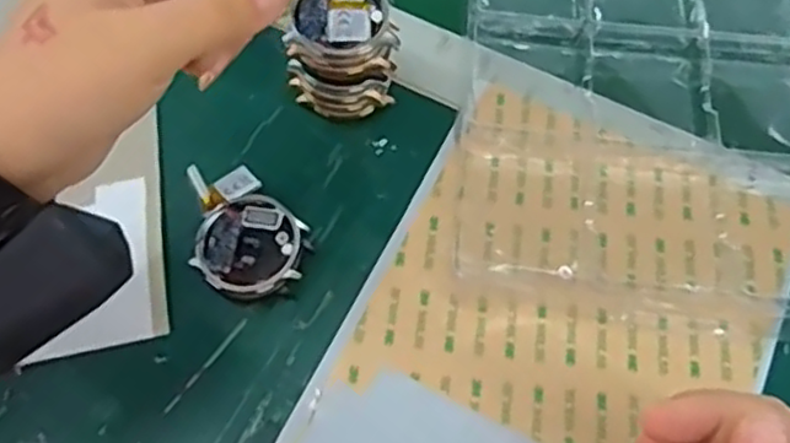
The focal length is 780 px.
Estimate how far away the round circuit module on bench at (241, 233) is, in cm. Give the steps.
Opposite edges: (244, 166), (244, 302)
Physical size: about 6.2 cm
Apparent size = 302 - 166 = 136 px
Depth = focal length * physical size / apparent size = 780 * 6.2 / 136 = 35.6 cm
